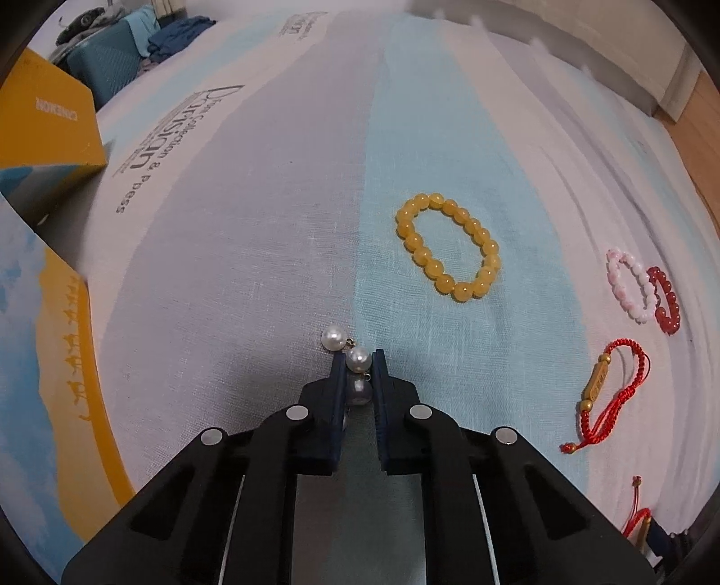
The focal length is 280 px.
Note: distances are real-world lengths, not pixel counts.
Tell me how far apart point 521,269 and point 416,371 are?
0.092 m

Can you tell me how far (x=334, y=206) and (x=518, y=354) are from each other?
0.135 m

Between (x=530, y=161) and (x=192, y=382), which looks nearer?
(x=192, y=382)

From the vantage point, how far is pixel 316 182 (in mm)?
172

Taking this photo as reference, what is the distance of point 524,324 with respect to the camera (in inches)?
5.17

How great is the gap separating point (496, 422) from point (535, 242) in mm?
121

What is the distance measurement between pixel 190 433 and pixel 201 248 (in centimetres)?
10.4

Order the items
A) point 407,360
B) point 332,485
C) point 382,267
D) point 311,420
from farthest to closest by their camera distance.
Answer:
point 382,267 → point 407,360 → point 332,485 → point 311,420

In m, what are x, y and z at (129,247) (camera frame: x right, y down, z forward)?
(-0.160, -0.034, 0.143)

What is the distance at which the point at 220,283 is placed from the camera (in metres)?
0.136

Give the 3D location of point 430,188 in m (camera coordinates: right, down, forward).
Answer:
(0.049, -0.073, 0.174)

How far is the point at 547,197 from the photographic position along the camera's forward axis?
0.601 ft

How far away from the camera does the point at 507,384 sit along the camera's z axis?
0.386 feet

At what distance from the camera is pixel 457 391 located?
11.7 cm

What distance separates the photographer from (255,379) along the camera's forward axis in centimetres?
11.5

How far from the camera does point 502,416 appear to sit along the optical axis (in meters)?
0.111

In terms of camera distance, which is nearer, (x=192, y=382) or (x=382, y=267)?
(x=192, y=382)

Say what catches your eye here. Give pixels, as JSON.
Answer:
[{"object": "yellow bead bracelet", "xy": [448, 245]}]
